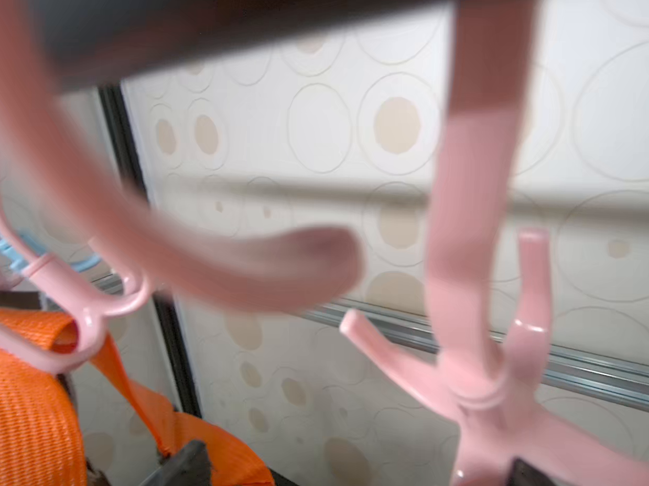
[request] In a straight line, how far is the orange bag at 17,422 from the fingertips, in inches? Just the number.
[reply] 5.6
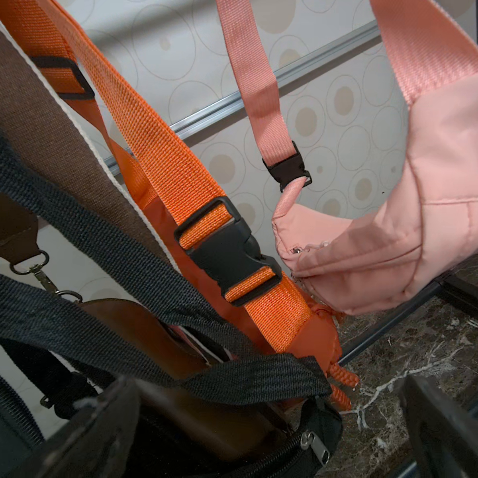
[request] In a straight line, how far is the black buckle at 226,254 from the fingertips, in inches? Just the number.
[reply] 3.0
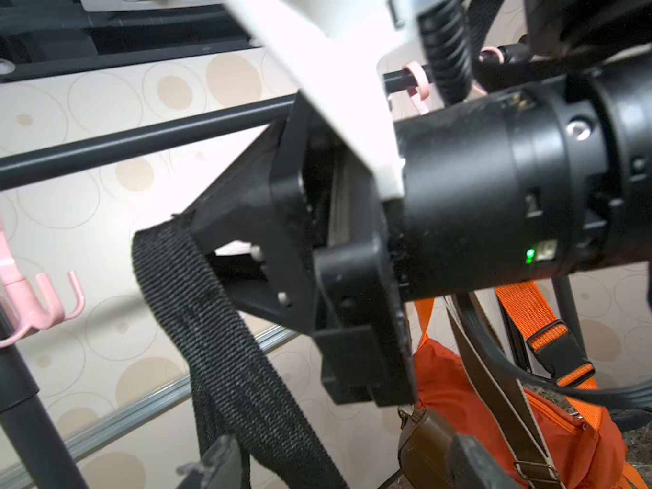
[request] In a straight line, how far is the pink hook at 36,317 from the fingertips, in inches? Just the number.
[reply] 9.2
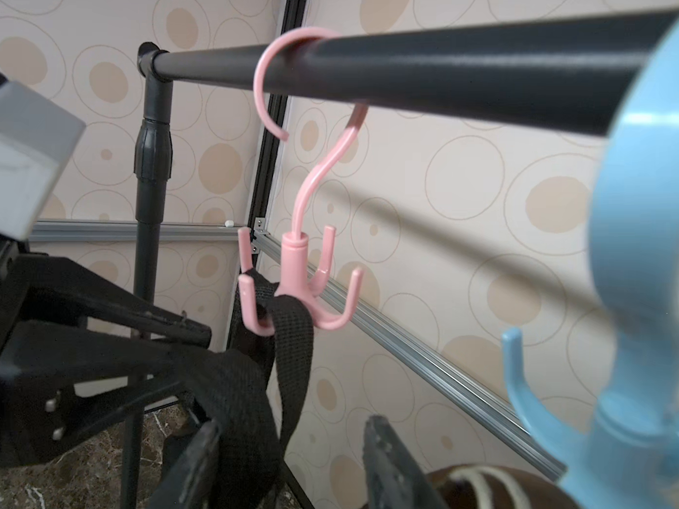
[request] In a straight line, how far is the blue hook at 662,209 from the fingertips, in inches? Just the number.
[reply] 3.5
